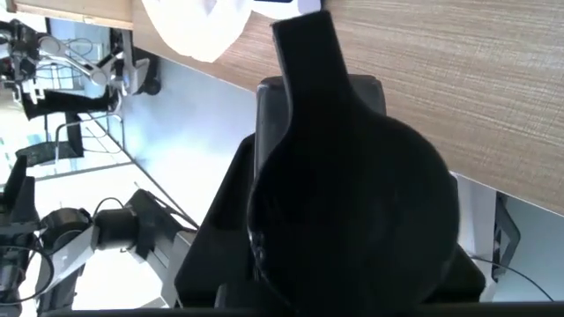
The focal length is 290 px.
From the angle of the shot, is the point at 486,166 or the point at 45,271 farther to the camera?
the point at 45,271

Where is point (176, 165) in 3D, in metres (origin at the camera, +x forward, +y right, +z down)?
(2.244, -0.822, 0.060)

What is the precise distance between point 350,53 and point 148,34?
2.081ft

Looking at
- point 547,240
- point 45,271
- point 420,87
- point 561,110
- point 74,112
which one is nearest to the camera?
point 561,110

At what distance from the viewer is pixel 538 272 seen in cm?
85.1

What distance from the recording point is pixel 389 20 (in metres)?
0.319

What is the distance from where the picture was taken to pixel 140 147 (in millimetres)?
2699

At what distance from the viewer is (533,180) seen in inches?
9.85

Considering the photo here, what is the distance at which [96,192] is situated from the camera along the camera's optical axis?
249.7 cm

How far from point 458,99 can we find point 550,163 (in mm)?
91

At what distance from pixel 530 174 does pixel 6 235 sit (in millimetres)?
686

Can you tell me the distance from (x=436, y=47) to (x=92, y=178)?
2.921 m

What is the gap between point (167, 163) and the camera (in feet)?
7.704

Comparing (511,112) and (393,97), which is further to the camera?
(393,97)

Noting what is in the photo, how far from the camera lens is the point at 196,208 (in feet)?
6.923

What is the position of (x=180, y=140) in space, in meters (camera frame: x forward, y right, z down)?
(2.163, -0.766, -0.135)

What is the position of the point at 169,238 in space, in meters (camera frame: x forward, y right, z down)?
(0.539, -0.211, 0.151)

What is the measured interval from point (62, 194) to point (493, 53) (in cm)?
294.5

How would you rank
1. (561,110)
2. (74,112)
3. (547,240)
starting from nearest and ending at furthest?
(561,110)
(547,240)
(74,112)

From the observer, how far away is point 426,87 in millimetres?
300

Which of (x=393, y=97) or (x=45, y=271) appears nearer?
(x=393, y=97)

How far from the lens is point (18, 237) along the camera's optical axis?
45.4cm

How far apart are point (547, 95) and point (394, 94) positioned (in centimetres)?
13.0
